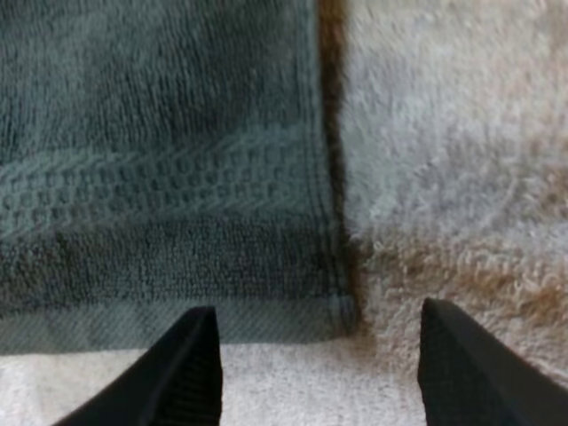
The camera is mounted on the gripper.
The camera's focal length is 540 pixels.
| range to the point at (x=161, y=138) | 16.3 cm |
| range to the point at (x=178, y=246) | 16.8 cm |
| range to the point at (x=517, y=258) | 14.3 cm |
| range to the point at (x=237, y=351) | 18.3 cm |
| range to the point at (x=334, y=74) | 15.7 cm |
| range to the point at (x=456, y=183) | 14.7 cm |
